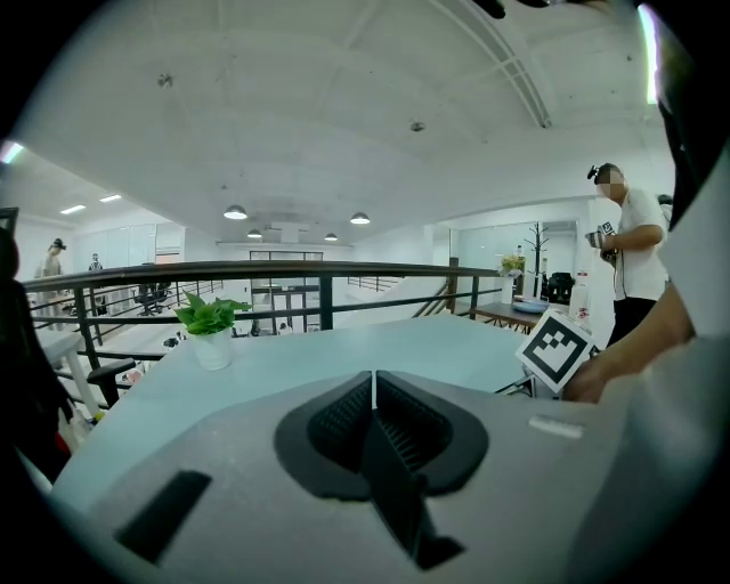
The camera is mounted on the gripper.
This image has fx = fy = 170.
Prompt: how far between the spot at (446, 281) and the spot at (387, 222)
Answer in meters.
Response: 2.446 m

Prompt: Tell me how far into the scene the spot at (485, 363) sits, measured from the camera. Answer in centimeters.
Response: 39.4 cm

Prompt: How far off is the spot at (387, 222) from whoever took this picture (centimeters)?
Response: 477.0 cm

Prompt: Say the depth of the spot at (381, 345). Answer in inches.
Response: 20.9 in

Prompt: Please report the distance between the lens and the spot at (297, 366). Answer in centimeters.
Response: 38.5 cm

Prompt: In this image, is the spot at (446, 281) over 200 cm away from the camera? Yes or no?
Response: Yes

